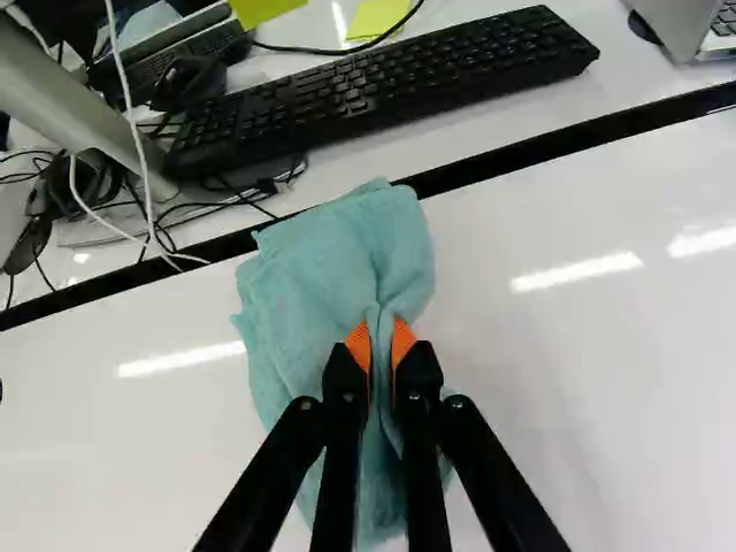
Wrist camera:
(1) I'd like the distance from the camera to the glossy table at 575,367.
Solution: 17.9cm
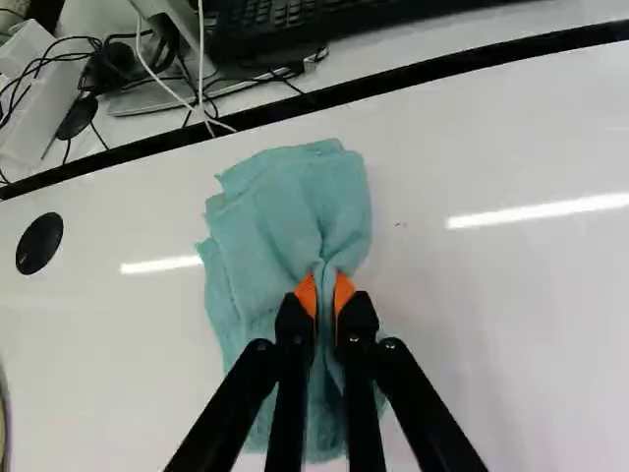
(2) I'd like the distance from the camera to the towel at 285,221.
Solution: 19.9cm
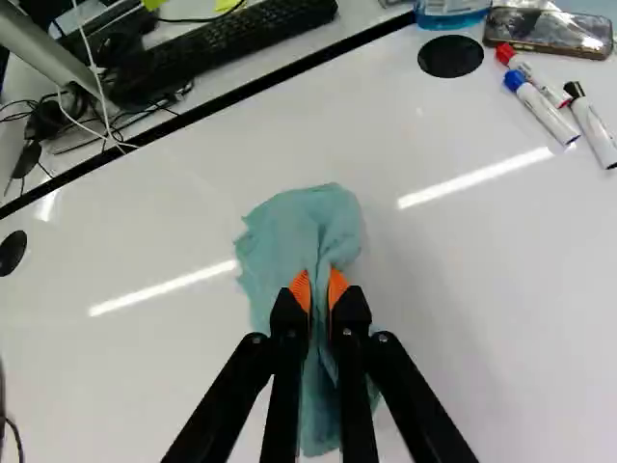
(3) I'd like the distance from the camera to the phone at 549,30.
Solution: 30.2cm
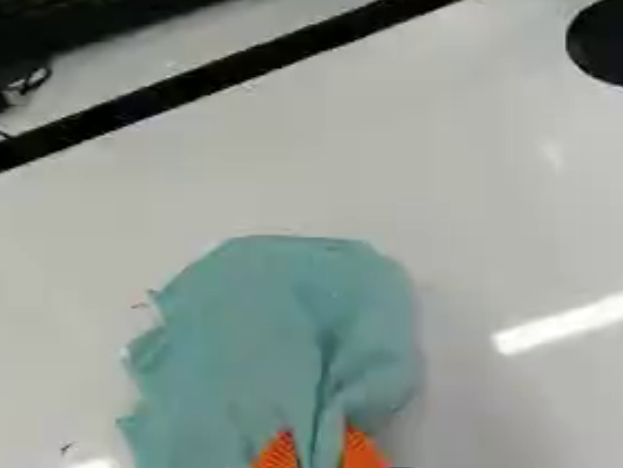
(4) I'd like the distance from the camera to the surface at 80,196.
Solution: 39.6cm
